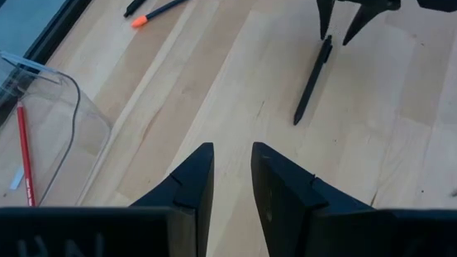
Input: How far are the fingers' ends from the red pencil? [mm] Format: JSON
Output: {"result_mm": 373}
